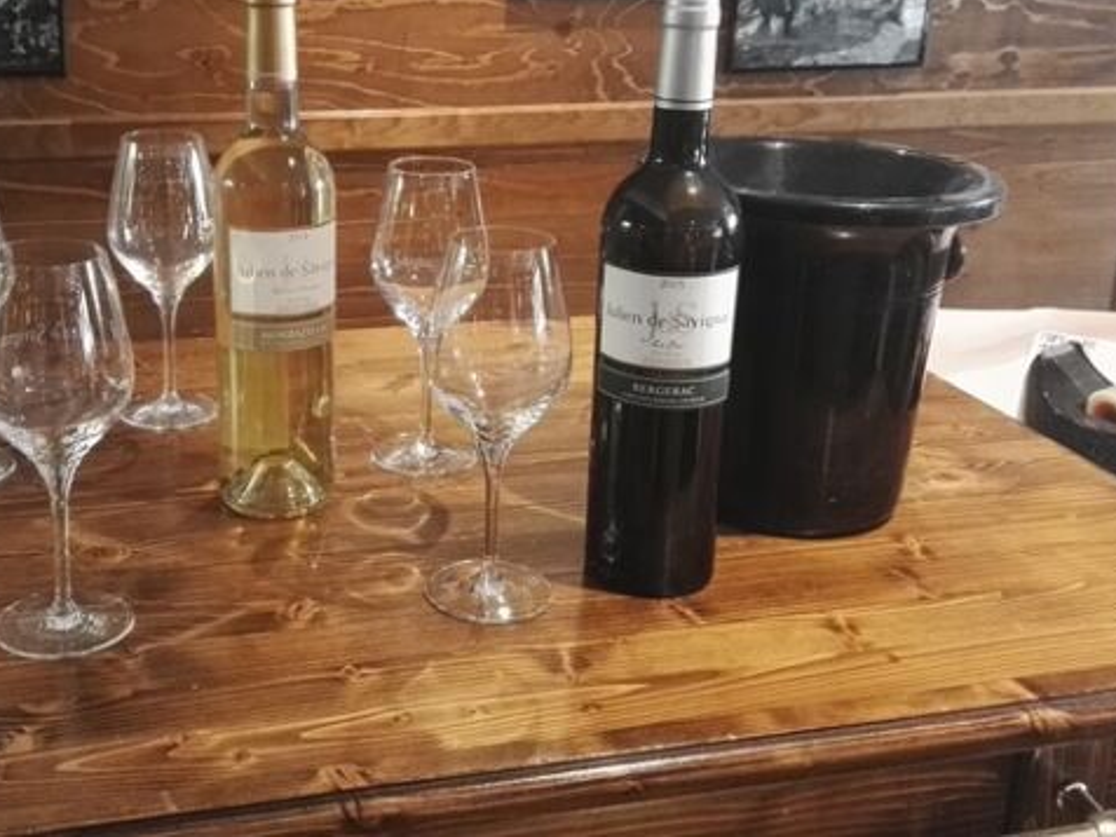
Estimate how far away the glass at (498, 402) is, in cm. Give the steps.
Edges: (505, 226), (495, 624)
Real size ≈ 21.0 cm
Size in the image = √((505 - 495)² + (624 - 226)²) = 398 px
Focal length ≈ 1330 px
Distance from the camera = focal length × real size / size in the image = 1330 × 21.0 / 398 = 70.2 cm
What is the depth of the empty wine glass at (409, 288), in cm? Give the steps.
Edges: (432, 155), (417, 478)
Real size ≈ 21.4 cm
Size in the image = √((432 - 417)² + (478 - 155)²) = 323 px
Distance from the camera = focal length × real size / size in the image = 1330 × 21.4 / 323 = 88.1 cm
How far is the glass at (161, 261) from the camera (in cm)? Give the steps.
Edges: (159, 128), (163, 432)
Real size ≈ 21.7 cm
Size in the image = √((163 - 159)² + (432 - 128)²) = 304 px
Distance from the camera = focal length × real size / size in the image = 1330 × 21.7 / 304 = 94.9 cm
